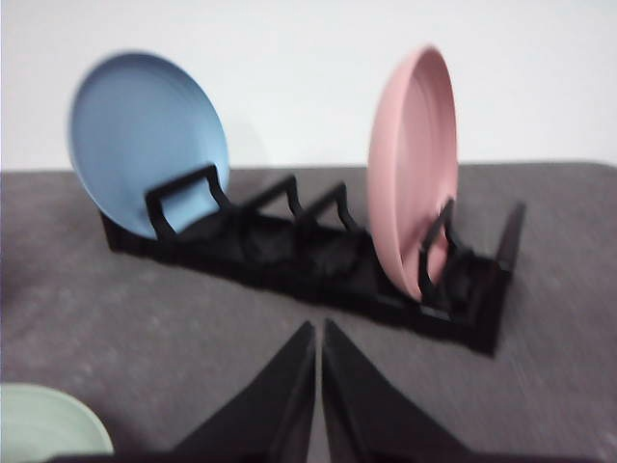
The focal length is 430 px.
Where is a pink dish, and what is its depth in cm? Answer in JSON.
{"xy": [415, 164], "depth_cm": 39.0}
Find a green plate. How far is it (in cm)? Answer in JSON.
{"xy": [42, 424], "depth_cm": 26.2}
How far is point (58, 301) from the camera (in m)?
0.401
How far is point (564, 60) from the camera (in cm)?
65.3
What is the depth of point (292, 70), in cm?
68.0
